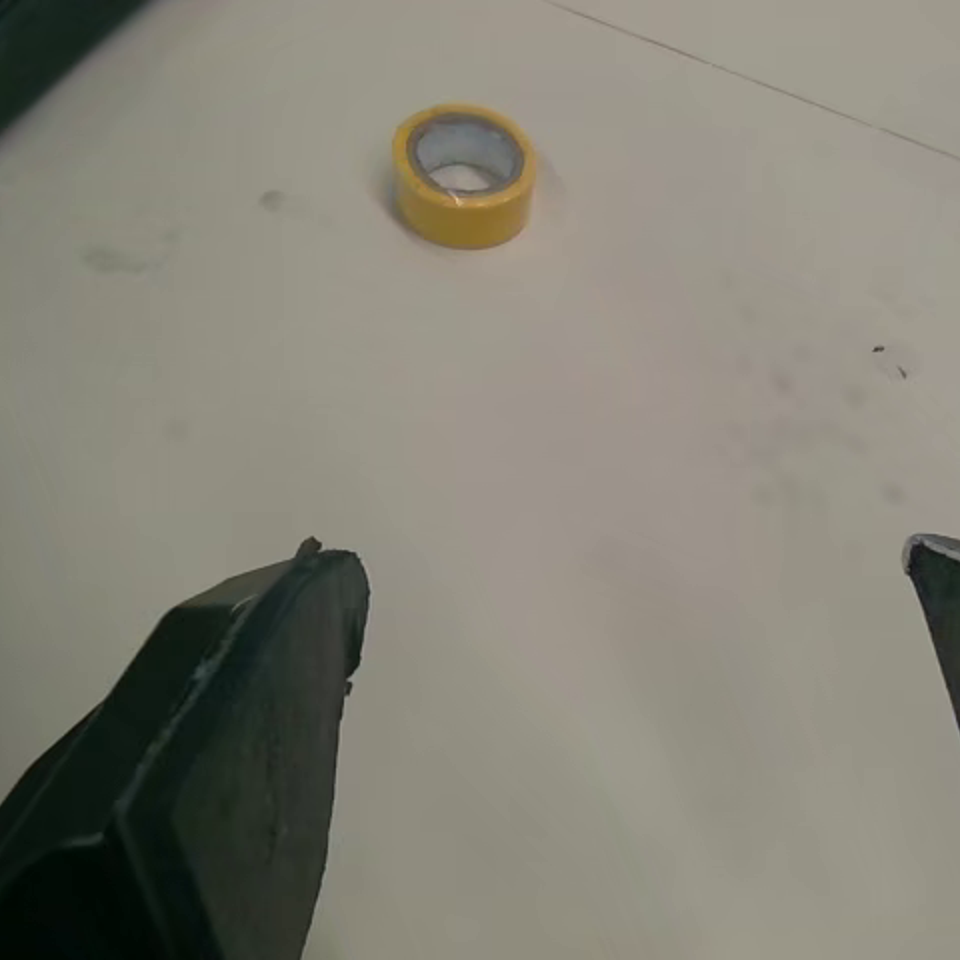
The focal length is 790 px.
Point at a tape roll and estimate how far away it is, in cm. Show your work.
Position in the image: (461, 159)
Edge pixels: (397, 176), (535, 176)
Size in pixels = 535 - 397 = 138 px
True size ≈ 4.3 cm
Depth = focal length × true size / size in pixels = 790 × 4.3 / 138 = 24.6 cm
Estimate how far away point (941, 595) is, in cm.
9.4
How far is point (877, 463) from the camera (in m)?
0.24
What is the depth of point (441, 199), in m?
0.24
